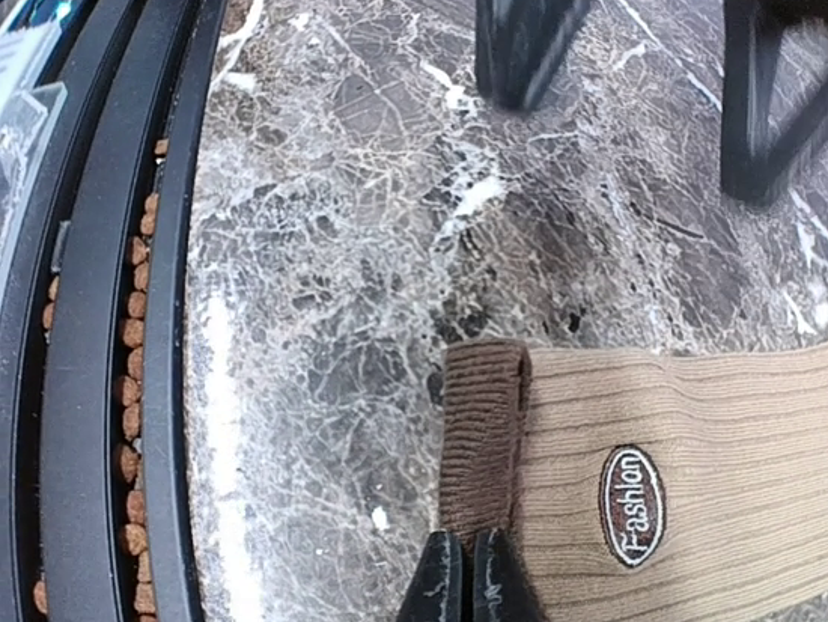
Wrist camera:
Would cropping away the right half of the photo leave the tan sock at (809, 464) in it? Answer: no
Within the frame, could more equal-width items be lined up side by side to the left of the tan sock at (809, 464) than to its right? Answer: yes
